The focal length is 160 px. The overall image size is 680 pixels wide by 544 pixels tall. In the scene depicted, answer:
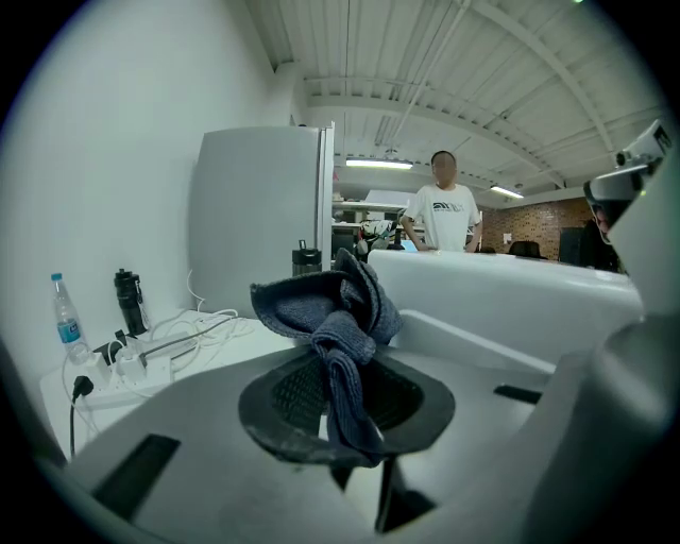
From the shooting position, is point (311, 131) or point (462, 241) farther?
point (462, 241)

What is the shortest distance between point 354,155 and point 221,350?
376.6 centimetres

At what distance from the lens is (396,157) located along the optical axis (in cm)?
294.8

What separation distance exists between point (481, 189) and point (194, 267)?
552.8 centimetres

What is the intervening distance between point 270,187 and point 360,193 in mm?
3790

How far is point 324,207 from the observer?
1.845 feet

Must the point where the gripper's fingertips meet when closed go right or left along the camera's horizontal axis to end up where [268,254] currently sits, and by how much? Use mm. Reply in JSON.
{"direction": "left", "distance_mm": 272}

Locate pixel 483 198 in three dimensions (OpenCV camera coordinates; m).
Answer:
(3.920, -1.871, 3.336)

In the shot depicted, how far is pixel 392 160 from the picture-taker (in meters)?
2.446

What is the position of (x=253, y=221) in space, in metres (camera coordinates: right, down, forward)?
(-0.316, -0.162, 0.528)

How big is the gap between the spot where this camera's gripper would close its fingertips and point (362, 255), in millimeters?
1451

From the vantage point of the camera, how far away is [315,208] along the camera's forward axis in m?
0.560

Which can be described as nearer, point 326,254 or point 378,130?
point 326,254

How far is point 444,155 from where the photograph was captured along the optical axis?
0.986 metres

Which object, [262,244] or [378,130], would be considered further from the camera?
[378,130]

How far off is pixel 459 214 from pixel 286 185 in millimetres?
1226

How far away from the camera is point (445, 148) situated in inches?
89.33

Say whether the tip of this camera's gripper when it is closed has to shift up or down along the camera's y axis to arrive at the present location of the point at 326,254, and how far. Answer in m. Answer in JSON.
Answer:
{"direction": "up", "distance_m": 0.097}

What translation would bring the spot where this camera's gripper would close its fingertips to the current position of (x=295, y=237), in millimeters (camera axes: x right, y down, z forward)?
(-170, -158, 453)

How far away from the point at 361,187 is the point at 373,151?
95.0 cm

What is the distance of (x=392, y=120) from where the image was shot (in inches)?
72.86

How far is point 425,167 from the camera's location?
3033mm

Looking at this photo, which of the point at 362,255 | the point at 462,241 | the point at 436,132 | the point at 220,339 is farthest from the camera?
the point at 436,132

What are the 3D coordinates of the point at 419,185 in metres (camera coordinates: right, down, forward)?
(1.865, -1.933, 3.374)

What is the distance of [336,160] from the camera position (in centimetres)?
308.8

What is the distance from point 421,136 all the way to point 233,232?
3160 millimetres

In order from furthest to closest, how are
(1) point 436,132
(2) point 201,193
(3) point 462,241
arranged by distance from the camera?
(1) point 436,132 > (3) point 462,241 > (2) point 201,193
